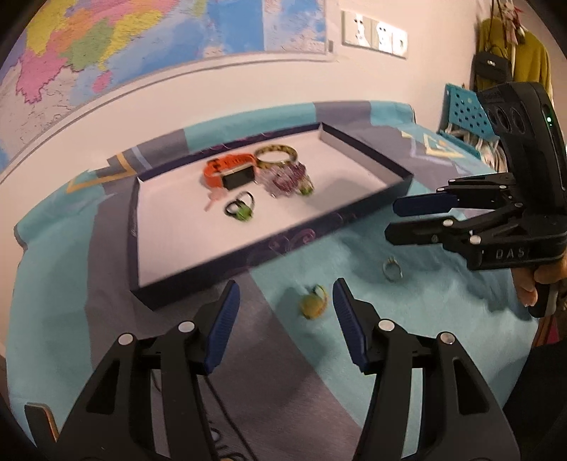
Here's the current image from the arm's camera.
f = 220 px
what is distance of pixel column 271, row 404 to the camera
Measure in inches.
=> 3.9
what is distance of pixel column 160, row 138 to the camera
Measure in inches.
=> 11.5
what is distance of pixel column 297, row 70 to the camera
Measure in inches.
=> 13.2
what is distance of pixel column 263, row 86 to the camera
Measure in inches.
=> 13.0
what is distance of pixel column 395, row 389 to the camera
Measure in inches.
=> 1.7
what is distance of pixel column 361, row 119 to the camera
Measure in inches.
=> 17.8
how far between pixel column 395, row 389 and pixel column 263, row 86
Measure in inches.
=> 16.7
Length of the straight line joining pixel column 361, row 119 and pixel column 228, row 246 in inches?
=> 17.7
